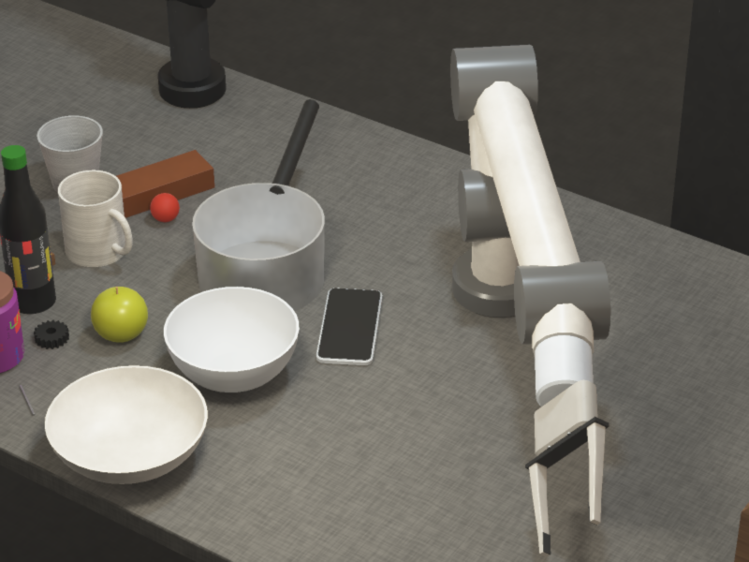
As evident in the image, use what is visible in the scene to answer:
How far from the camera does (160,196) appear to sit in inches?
110.69

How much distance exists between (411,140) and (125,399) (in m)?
0.688

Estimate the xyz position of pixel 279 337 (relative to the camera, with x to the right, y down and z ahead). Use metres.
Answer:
(-0.118, 0.071, 2.589)

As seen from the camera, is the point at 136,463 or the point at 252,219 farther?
the point at 252,219

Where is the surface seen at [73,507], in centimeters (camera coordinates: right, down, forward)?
(-49.0, 36.8, 338.0)

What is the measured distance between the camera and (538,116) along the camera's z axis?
4297 millimetres

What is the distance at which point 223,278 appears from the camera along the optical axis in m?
2.638

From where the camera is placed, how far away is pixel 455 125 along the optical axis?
4.273 meters

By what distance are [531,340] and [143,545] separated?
1114 mm

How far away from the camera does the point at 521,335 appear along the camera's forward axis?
7.945 feet

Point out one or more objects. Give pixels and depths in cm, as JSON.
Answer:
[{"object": "gear", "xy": [51, 334], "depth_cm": 261.8}, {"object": "bowl", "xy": [126, 423], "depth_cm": 249.5}]

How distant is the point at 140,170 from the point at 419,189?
1.270 ft

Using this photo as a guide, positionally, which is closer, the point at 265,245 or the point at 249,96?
the point at 265,245

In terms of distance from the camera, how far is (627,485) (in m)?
2.413

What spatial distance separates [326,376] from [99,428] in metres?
0.288

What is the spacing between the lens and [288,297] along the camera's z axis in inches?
104.50

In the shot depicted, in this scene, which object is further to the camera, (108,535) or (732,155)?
(732,155)

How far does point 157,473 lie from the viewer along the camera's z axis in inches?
93.49
